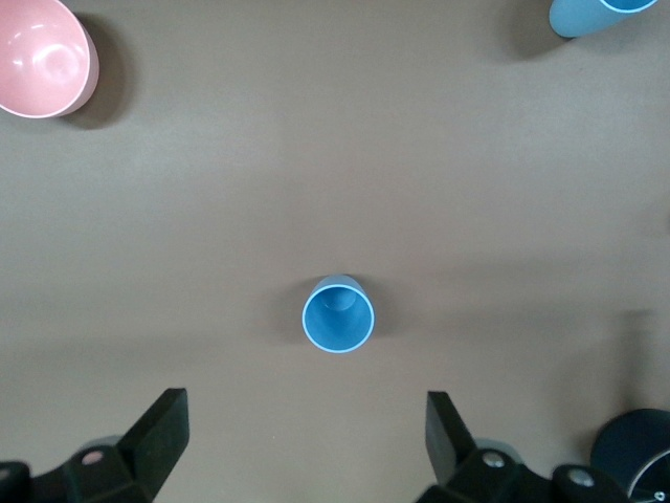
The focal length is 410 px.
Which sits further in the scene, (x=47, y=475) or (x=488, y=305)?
(x=488, y=305)

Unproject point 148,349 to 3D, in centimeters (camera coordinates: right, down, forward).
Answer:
(-26.3, 13.4, 55.9)

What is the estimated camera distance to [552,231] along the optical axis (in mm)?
528

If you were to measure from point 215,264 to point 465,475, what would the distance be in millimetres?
482

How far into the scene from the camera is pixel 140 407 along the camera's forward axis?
574 millimetres

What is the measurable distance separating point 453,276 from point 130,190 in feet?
1.436

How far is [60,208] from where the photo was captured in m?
0.526

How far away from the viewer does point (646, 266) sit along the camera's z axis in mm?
535

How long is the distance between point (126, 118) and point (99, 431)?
0.440 m

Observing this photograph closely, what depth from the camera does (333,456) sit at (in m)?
0.585

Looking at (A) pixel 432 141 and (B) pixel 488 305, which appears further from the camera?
(B) pixel 488 305

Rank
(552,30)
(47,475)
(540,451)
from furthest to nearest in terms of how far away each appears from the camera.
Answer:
(540,451), (552,30), (47,475)

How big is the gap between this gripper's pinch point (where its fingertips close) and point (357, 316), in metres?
0.344

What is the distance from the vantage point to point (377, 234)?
530 millimetres

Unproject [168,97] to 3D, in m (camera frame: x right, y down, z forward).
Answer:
(-0.212, -0.194, 0.503)

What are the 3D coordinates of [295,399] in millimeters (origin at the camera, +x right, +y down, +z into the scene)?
(-59, 207, 570)

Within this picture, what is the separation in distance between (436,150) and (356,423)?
391 millimetres

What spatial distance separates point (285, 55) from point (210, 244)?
25.6cm

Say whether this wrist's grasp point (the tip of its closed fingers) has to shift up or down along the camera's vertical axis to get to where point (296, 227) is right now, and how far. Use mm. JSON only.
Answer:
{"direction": "up", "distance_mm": 93}

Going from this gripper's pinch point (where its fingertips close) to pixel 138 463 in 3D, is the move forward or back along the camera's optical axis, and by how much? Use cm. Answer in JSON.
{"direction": "back", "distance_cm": 5.0}

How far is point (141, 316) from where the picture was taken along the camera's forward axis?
551mm

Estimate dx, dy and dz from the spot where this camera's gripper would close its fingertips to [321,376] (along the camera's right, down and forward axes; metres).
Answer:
(-0.011, 0.112, 0.400)

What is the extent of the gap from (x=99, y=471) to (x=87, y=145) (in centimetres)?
52.4

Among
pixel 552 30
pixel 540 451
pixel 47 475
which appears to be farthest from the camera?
pixel 540 451

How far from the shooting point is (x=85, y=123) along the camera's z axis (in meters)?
0.508

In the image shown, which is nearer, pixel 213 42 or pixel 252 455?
pixel 213 42

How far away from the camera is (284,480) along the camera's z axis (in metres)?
0.593
